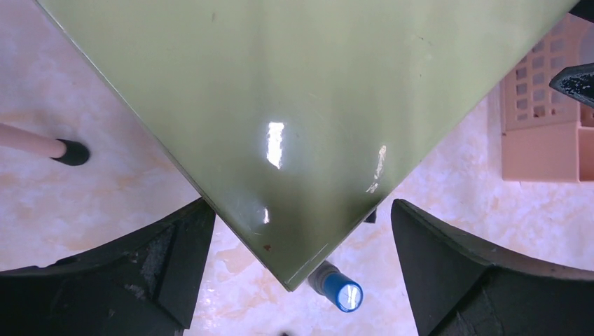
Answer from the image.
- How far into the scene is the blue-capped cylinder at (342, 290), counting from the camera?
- 26.5 centimetres
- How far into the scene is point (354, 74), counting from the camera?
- 13.1 centimetres
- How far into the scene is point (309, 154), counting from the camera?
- 12.6 centimetres
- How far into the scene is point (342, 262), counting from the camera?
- 33.5 centimetres
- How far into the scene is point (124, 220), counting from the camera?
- 26.6 centimetres
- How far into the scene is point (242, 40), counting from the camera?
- 11.3 centimetres
